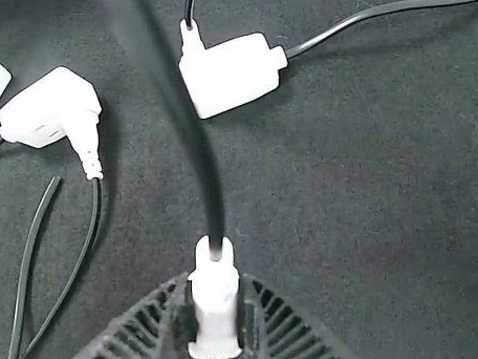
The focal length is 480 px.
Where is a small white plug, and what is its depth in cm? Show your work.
Location: (215, 317)
Edges: (193, 298), (237, 298)
Size in the image = 237 − 193 = 44 px
True size ≈ 1.2 cm
Depth = focal length × true size ÷ size in the image = 480 × 1.2 ÷ 44 = 13.1 cm
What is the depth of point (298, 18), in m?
0.275
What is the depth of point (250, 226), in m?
0.249
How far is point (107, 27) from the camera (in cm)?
29.6
